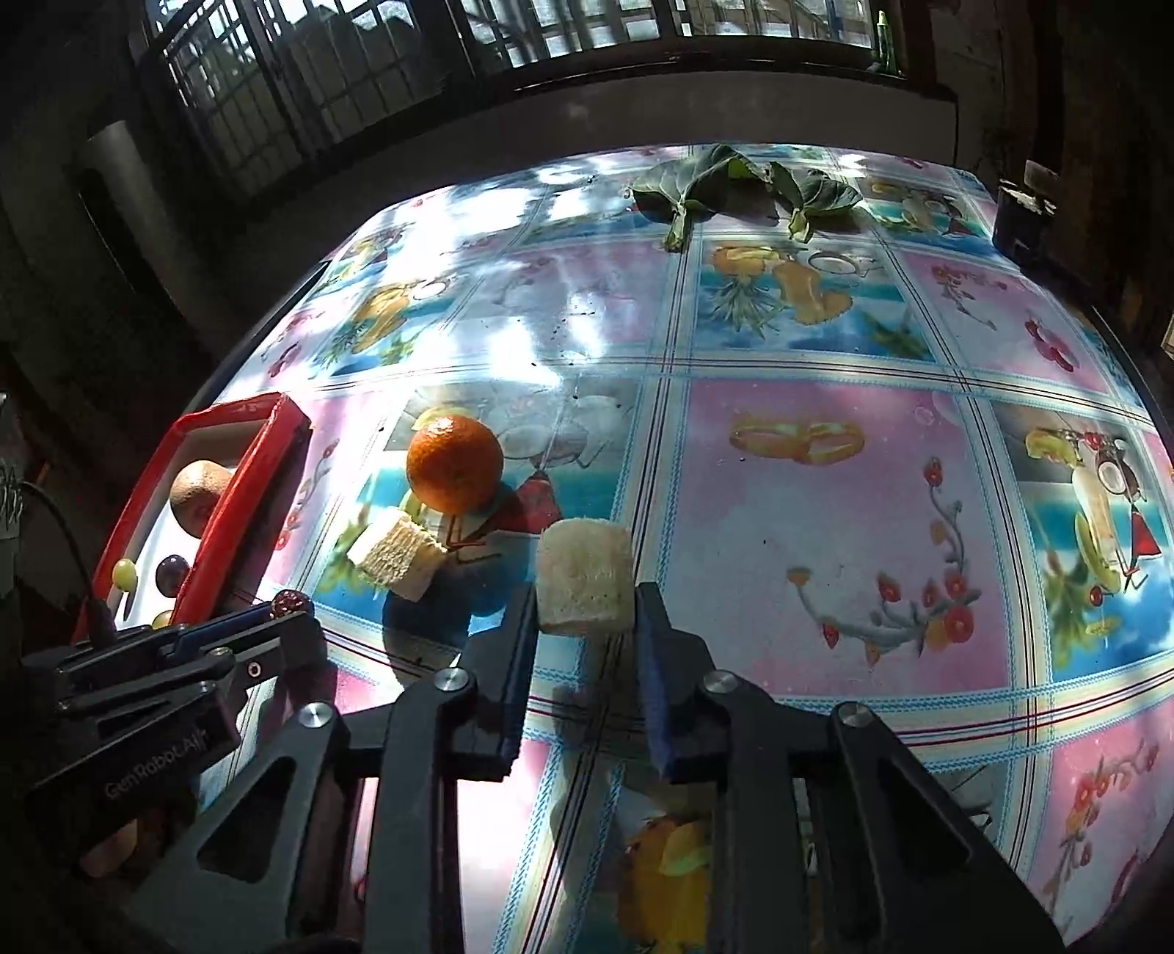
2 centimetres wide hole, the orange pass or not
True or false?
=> False
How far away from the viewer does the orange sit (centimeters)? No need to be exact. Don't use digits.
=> Fifteen centimetres
